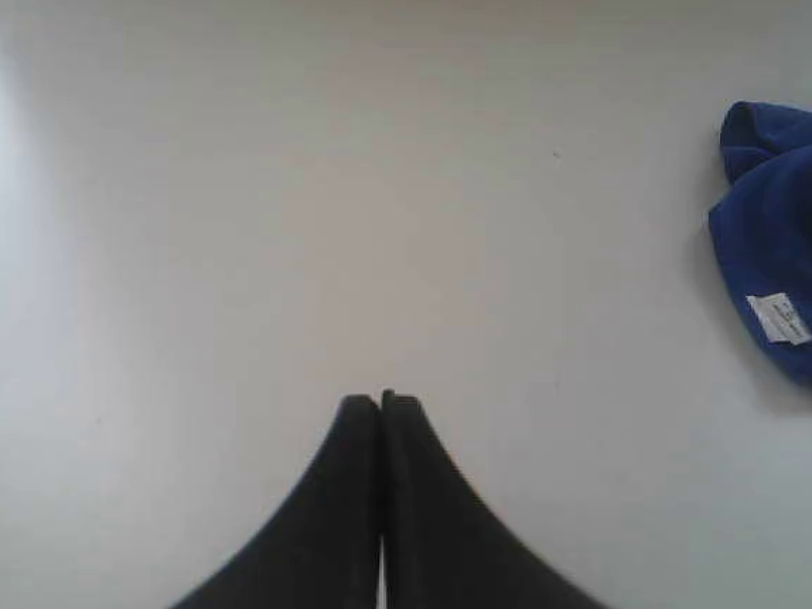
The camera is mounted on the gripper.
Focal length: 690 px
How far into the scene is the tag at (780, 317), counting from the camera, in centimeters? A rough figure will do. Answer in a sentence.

Looking through the camera, the tag at (780, 317) is about 29 centimeters away.

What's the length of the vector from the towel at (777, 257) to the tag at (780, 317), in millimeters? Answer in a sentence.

The segment joining the towel at (777, 257) and the tag at (780, 317) has a length of 33 millimeters.

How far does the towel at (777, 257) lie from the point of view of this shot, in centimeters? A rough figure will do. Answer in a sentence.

In camera coordinates, the towel at (777, 257) has a depth of 31 centimeters.

